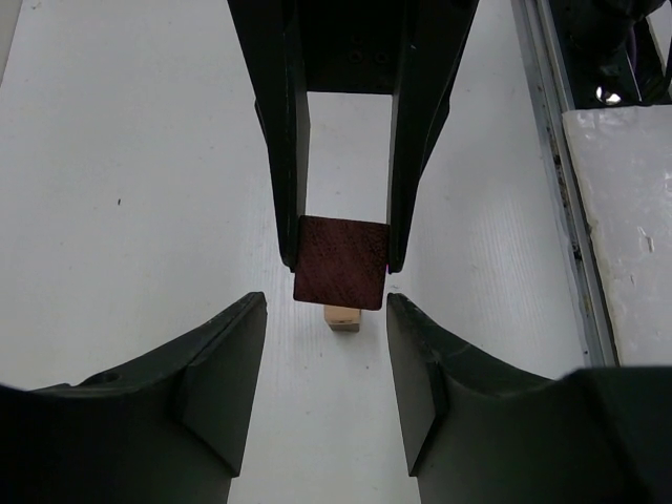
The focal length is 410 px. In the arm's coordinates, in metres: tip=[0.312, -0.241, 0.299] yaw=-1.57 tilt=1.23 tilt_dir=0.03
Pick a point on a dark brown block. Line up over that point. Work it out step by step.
Dark brown block: at (341, 267)
Spot straight below the gripper: (322, 302)
Offset right in the picture ≈ 0.009 m
Offset up in the picture ≈ 0.008 m
Picture right, in the arm's axes = (cos(yaw), sin(yaw)) = (cos(-1.57), sin(-1.57)) = (0.001, -1.000)
Picture up, in the arm's axes = (-sin(yaw), cos(yaw)) = (1.000, 0.001)
Move = offset right × picture right + offset up × picture up = 0.009 × (0.001, -1.000) + 0.008 × (1.000, 0.001) = (0.008, -0.009) m
Goal = tip + move = (0.312, -0.241) + (0.008, -0.009) = (0.320, -0.250) m
Length of the move = √(0.008² + (-0.009)²) = 0.012 m
Lined up before moving (within 0.02 m)? 0.012 < 0.02, so yes
